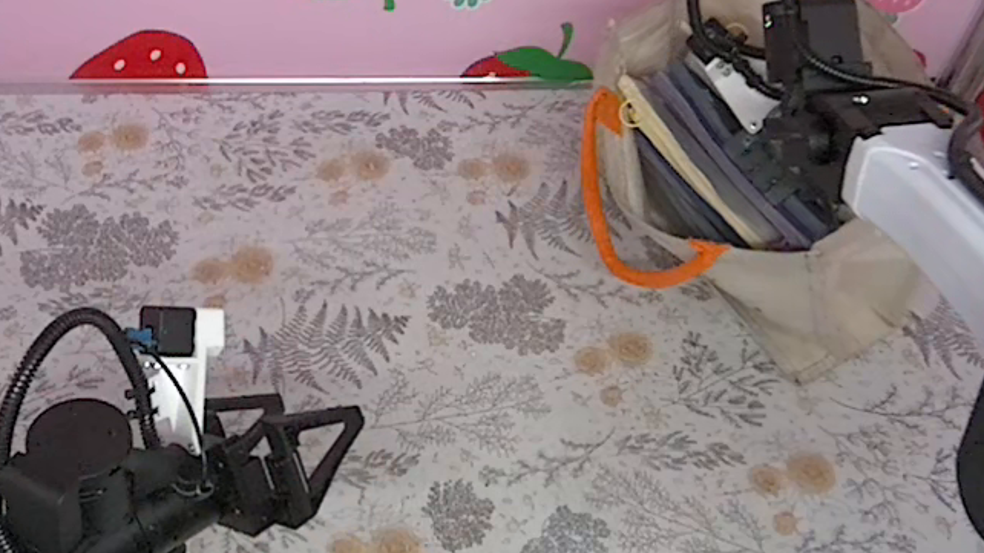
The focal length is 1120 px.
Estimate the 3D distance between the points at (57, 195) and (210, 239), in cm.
17.3
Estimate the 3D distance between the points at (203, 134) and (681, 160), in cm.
50.9
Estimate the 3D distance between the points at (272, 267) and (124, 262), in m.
0.145
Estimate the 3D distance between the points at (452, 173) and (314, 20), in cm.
22.4
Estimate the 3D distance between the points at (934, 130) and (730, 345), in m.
0.391
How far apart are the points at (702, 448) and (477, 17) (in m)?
0.508
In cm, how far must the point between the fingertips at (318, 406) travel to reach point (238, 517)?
10.6
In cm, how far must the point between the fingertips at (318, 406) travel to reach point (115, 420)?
18.4
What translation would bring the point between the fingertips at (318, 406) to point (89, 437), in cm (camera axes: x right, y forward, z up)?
-11.7, -16.0, 1.3
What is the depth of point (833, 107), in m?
0.712
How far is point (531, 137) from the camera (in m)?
1.202
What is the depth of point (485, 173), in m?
1.163
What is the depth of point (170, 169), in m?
1.165
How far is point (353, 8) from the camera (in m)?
1.196
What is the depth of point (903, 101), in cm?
71.7
